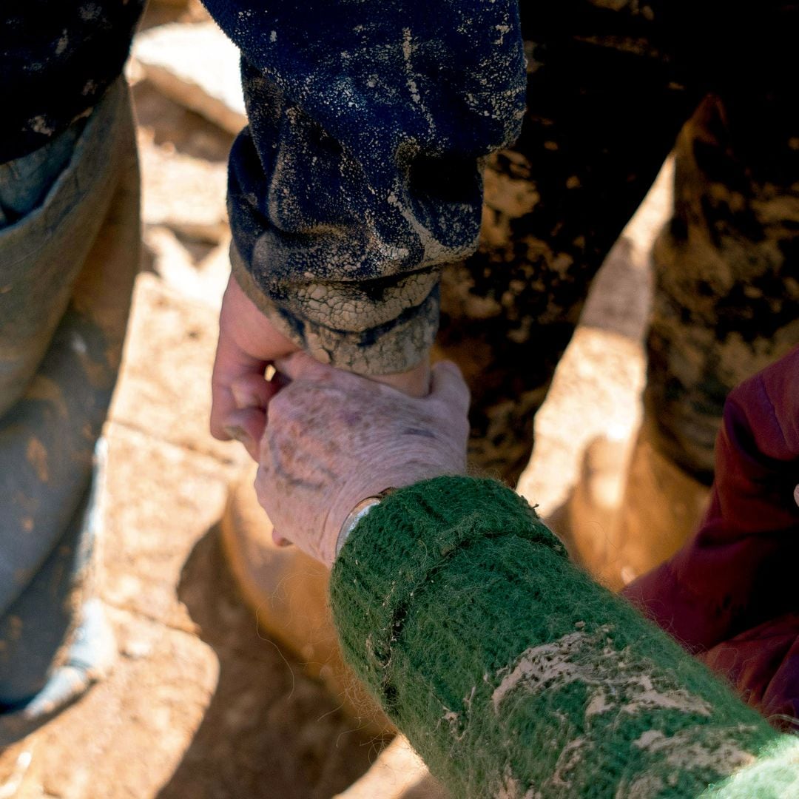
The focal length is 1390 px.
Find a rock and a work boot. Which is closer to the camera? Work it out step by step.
Rock: at (195, 69), depth: about 127.9 cm
Work boot: at (291, 601), depth: about 87.7 cm
Comparison: 87.7 < 127.9
Closer to the camera: work boot
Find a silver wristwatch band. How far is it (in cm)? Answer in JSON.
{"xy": [359, 516], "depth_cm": 54.1}
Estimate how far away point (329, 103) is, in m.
0.510
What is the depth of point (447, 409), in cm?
63.5
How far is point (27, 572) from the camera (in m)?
0.747
